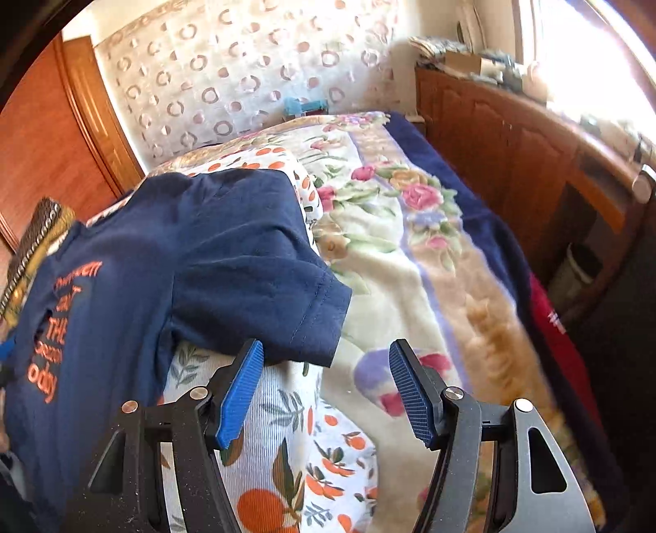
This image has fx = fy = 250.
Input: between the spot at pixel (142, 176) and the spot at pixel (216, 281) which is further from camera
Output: the spot at pixel (142, 176)
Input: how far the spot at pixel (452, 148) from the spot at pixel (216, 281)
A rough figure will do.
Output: 1612 mm
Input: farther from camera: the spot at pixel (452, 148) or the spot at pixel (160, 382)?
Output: the spot at pixel (452, 148)
